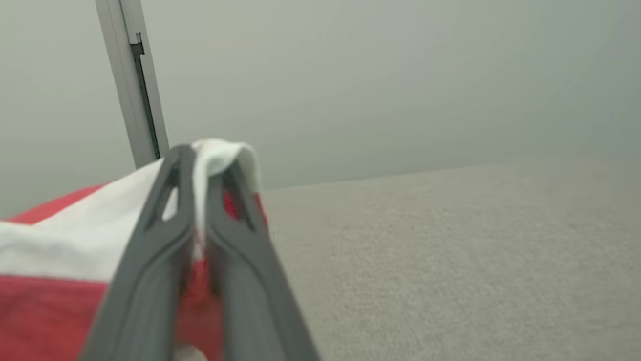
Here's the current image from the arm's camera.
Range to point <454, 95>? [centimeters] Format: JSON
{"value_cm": 75.8}
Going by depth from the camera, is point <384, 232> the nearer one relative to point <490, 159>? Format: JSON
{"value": true}
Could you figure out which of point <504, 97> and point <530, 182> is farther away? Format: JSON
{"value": "point <504, 97>"}
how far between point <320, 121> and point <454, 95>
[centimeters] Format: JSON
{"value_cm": 19.9}
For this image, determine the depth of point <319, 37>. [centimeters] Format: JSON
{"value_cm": 69.0}
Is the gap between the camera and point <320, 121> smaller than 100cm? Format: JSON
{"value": true}
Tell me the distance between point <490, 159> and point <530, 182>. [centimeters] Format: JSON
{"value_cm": 34.0}
